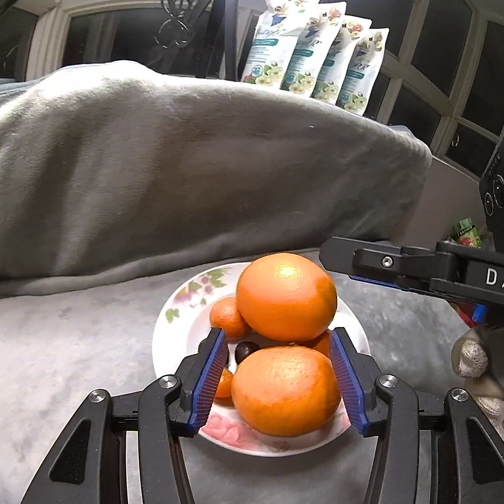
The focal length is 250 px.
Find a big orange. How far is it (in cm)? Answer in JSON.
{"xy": [287, 298], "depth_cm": 15.6}
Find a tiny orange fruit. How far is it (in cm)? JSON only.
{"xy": [223, 315], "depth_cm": 19.3}
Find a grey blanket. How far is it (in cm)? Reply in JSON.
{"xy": [117, 171], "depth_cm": 16.4}
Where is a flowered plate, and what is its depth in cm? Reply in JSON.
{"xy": [183, 322], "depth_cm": 19.0}
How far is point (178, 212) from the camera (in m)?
0.222
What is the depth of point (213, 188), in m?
0.224
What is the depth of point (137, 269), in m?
0.237
